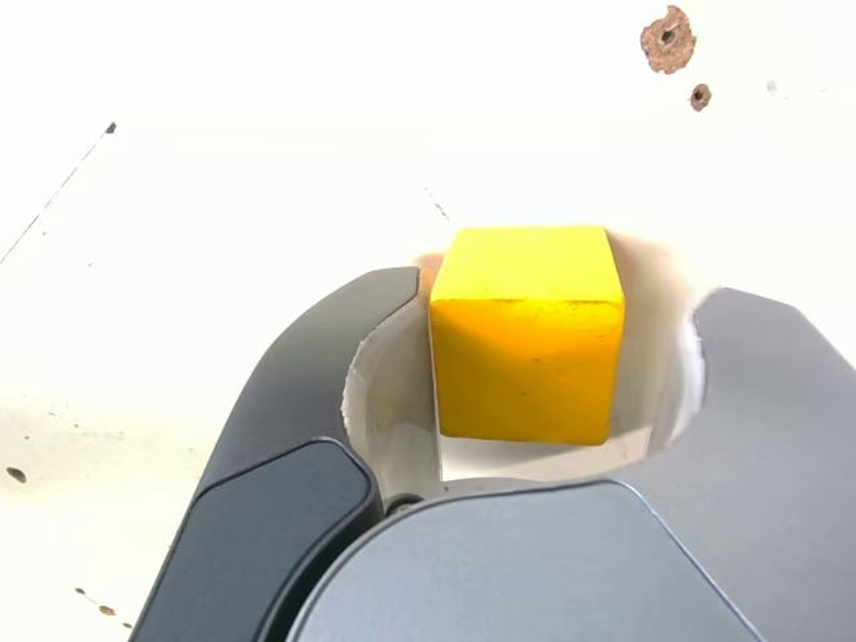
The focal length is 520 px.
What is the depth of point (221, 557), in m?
0.061
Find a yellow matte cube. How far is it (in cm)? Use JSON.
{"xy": [527, 300], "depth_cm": 10.5}
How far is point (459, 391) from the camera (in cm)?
11.7
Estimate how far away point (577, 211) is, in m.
0.136
